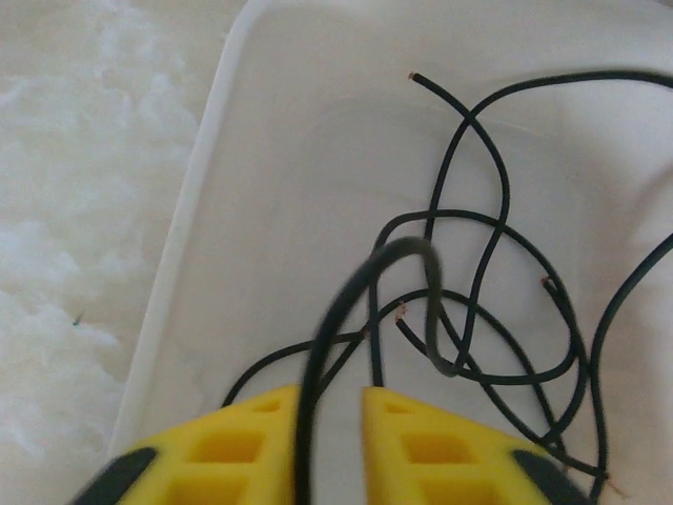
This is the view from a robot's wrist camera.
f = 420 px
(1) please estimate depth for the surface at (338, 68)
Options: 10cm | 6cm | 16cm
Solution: 16cm
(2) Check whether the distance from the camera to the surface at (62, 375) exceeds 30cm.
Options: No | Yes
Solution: No
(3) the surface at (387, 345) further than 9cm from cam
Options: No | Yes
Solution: Yes
